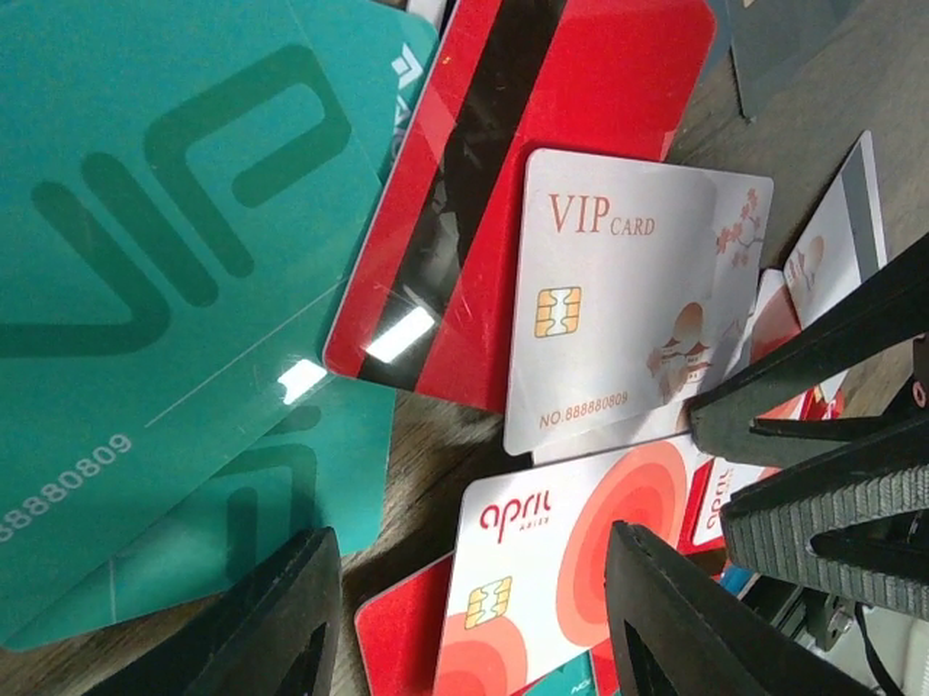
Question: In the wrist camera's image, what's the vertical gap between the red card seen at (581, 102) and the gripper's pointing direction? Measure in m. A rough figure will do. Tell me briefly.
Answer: Go 0.07 metres up.

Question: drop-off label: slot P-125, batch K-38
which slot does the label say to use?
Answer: the label says slot P-125.

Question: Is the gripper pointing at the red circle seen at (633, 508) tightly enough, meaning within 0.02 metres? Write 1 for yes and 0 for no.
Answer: 0

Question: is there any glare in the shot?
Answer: yes, there are bright white reflections on some of the shiny cards.

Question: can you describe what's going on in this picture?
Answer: a bunch of plastic cards in teal, red and white are scattered and overlapping on a dull brownish surface. black gripper parts reach in from the right and bottom edges.

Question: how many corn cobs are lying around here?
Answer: there are no corn cobs in view.

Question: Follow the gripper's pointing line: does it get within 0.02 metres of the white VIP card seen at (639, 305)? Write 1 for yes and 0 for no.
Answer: 0

